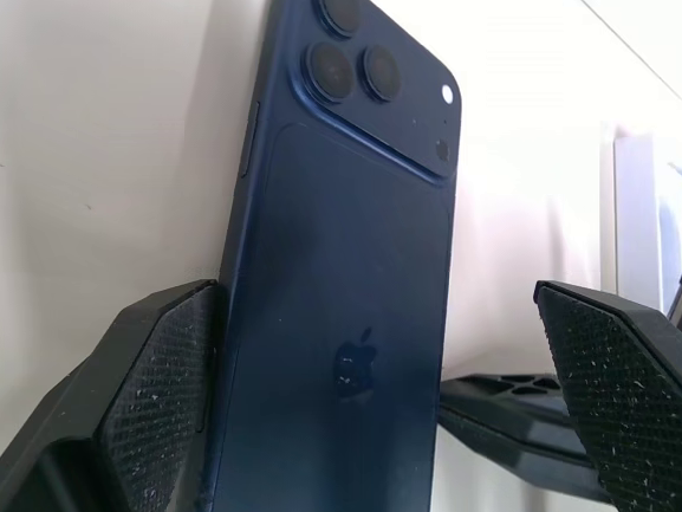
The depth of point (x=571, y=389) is 8.9cm.
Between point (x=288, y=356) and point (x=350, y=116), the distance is 6.2cm.
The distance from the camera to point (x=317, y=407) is 10.8cm.
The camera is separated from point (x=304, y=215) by 10.8cm.
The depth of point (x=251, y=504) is 9.3cm.
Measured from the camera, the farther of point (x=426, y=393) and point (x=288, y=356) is point (x=426, y=393).
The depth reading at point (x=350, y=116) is 12.0cm.
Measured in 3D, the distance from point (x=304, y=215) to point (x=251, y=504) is 6.2cm.
